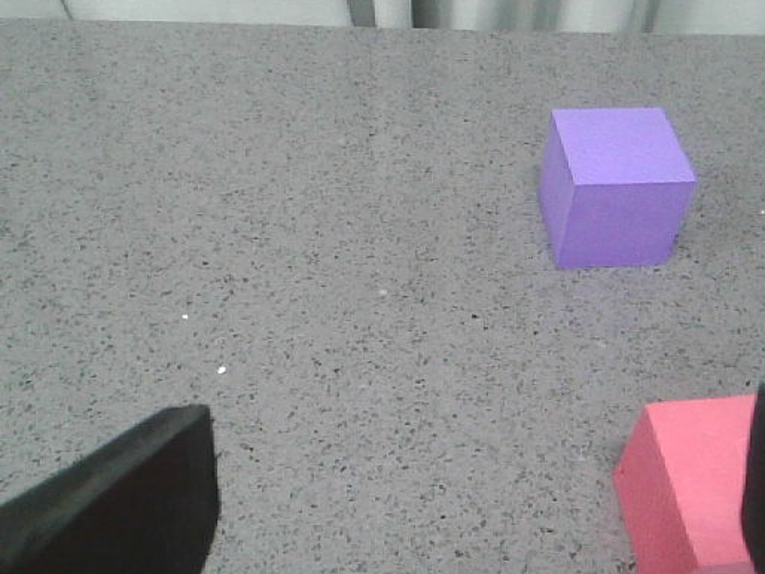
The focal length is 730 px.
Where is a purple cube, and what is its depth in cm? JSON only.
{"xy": [616, 183], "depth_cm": 34.8}
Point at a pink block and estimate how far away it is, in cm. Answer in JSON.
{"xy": [679, 473], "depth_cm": 24.9}
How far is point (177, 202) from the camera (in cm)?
40.7
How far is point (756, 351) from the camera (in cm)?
36.1
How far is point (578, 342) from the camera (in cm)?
35.7
